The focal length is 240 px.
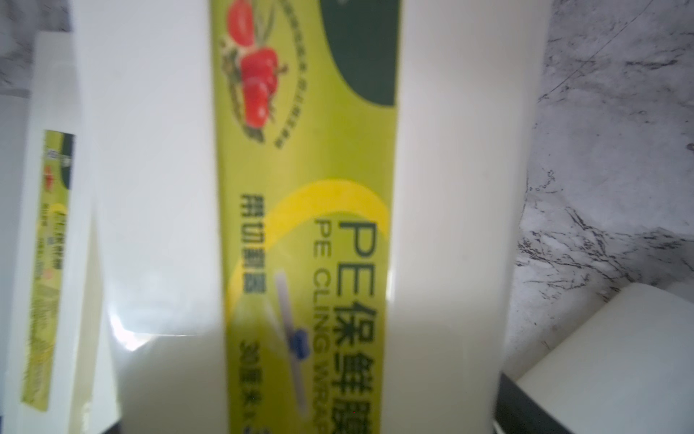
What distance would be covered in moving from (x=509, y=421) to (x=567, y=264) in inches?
7.42

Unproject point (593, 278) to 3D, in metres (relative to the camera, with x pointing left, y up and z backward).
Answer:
(-0.199, -0.048, -0.190)

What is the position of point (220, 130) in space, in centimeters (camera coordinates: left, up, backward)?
(2.5, 1.6, -5.0)

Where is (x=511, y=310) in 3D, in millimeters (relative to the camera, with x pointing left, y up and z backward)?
(-143, -76, -202)

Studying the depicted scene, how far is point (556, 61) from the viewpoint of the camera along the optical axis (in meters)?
0.195

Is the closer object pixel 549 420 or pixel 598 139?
pixel 549 420

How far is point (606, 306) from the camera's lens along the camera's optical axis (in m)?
0.189

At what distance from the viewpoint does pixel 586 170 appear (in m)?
0.191

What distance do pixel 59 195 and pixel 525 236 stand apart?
0.341 meters

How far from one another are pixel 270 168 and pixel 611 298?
0.273 meters

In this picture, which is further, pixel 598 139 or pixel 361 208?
pixel 598 139

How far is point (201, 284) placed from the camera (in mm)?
55

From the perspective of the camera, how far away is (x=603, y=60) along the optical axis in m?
0.188

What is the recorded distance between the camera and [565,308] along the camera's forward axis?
0.194 meters

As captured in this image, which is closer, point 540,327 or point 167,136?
point 167,136

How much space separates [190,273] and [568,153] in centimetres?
26.3

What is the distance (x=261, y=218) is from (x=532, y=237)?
0.228m

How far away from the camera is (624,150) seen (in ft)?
0.609

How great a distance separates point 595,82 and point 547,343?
19.6 cm

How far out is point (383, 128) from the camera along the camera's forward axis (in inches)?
2.09

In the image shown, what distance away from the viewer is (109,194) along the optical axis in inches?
1.95
